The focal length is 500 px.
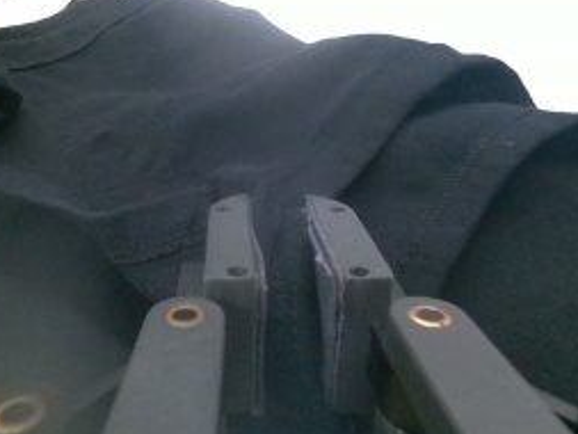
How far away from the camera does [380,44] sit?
194 millimetres

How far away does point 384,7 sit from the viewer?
27.2 cm

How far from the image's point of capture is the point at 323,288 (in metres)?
0.09

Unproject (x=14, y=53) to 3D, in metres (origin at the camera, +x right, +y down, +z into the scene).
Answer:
(-0.147, -0.088, 0.249)

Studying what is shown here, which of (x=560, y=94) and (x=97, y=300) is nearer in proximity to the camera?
(x=97, y=300)

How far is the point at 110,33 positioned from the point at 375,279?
0.752ft

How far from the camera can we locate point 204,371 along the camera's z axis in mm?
60

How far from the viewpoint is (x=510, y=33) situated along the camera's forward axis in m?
0.24

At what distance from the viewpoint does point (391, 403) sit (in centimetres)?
7.2

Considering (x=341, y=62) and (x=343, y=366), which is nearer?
(x=343, y=366)

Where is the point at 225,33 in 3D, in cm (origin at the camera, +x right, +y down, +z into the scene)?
(-3.2, -9.2, 24.5)

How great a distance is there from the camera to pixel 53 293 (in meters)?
0.17

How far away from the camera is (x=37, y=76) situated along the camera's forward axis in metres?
0.24

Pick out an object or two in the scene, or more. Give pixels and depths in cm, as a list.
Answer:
- garment [206,103]: 19.7 cm

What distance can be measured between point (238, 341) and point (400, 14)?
233mm

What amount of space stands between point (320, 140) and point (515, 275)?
7.5 cm

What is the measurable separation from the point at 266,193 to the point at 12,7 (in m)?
0.31

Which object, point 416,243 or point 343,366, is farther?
point 416,243
